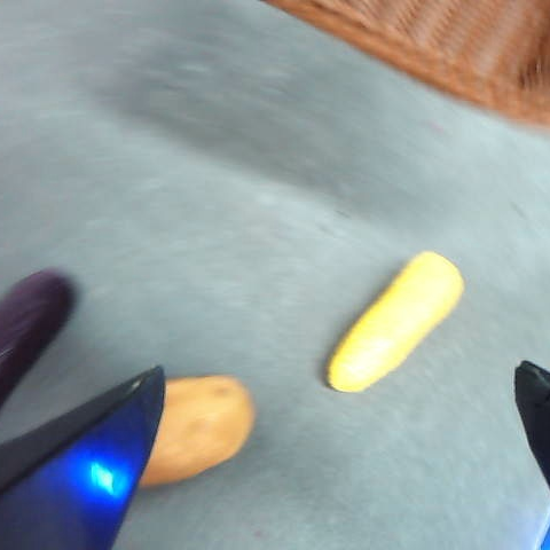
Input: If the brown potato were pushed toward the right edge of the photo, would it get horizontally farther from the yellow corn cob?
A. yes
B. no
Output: B.
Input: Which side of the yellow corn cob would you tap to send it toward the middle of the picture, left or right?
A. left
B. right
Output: B.
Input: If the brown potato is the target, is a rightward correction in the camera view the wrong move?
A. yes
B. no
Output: A.
